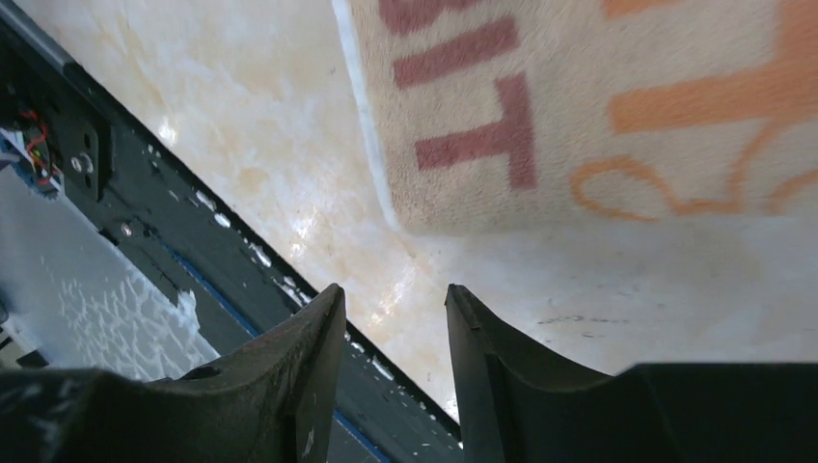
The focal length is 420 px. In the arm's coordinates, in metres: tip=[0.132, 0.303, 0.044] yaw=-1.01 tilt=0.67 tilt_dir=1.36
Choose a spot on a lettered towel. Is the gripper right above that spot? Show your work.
Lettered towel: at (558, 110)
Where the gripper would land: (438, 255)
Error right in the image ≈ 0.040 m
Error up in the image ≈ 0.062 m
Image right, in the arm's axes = (cos(yaw), sin(yaw)) = (cos(-1.01), sin(-1.01)) = (0.532, -0.847)
Image up, in the arm's axes = (-sin(yaw), cos(yaw)) = (0.847, 0.532)
Move = error right × image right + error up × image up = 0.040 × (0.532, -0.847) + 0.062 × (0.847, 0.532) = (0.074, -0.001) m
New position = tip + move = (0.132, 0.303) + (0.074, -0.001) = (0.206, 0.302) m
Distance to move = √(0.074² + (-0.001)²) = 0.074 m
Lined up (within 0.02 m)? 0.074 ≥ 0.02, so no
